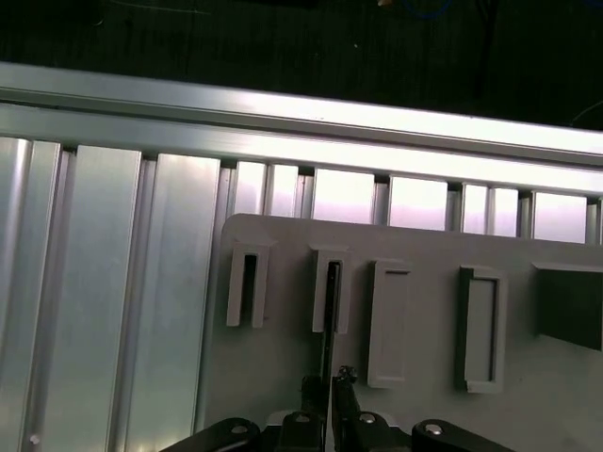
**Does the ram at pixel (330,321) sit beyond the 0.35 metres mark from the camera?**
no

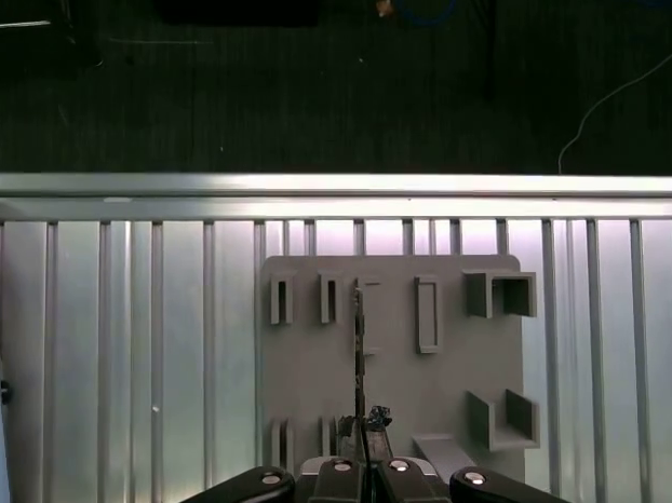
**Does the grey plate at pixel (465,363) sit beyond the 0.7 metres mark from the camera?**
no

